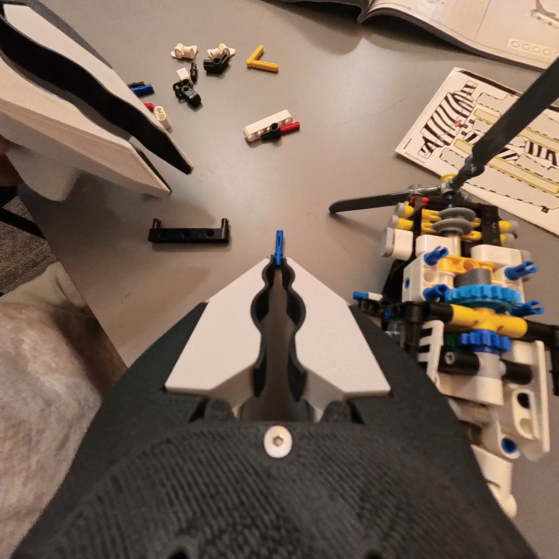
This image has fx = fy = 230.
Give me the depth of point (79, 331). 7.2 inches
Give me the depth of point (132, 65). 8.4 inches
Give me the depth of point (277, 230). 6.4 inches
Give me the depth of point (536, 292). 5.7 inches
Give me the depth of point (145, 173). 4.6 inches
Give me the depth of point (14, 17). 4.3 inches
